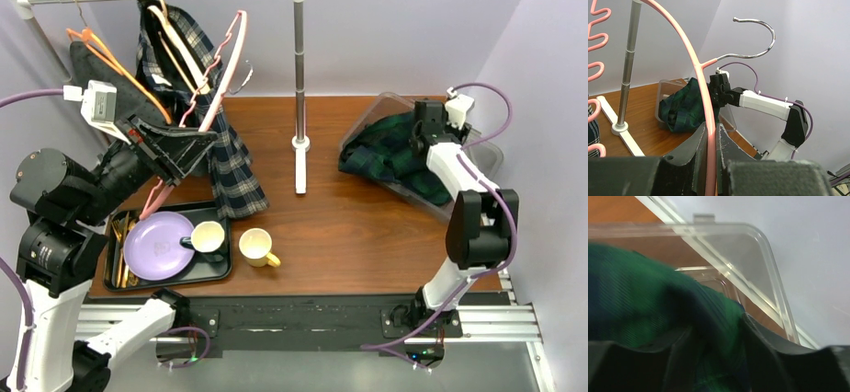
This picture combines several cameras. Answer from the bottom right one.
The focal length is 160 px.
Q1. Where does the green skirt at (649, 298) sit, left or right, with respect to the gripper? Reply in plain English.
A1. The green skirt at (649, 298) is positioned to the gripper's left.

